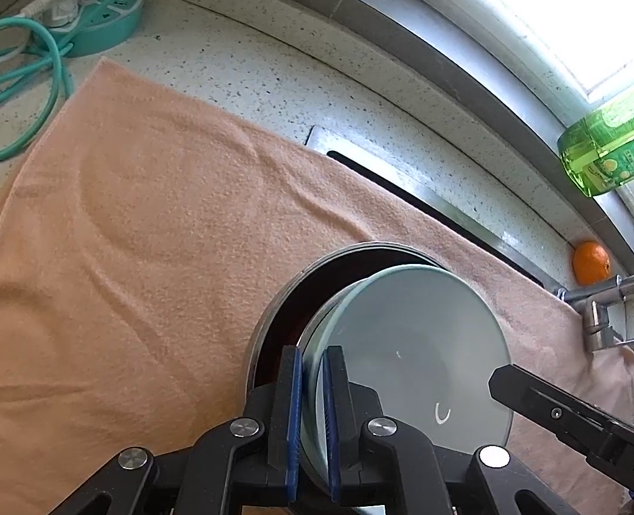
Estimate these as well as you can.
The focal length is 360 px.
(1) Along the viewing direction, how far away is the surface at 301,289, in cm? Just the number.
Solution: 14.6
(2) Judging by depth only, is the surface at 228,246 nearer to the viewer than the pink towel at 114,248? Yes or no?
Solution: no
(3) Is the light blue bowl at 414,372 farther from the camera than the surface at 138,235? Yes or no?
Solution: no
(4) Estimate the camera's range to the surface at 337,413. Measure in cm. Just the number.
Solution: 8.6
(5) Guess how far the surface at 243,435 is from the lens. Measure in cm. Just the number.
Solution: 7.5
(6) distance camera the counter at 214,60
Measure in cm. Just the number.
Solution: 30.0
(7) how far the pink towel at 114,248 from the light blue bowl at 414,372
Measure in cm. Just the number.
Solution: 17.2
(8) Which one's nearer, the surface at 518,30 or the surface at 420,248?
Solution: surface at 420,248
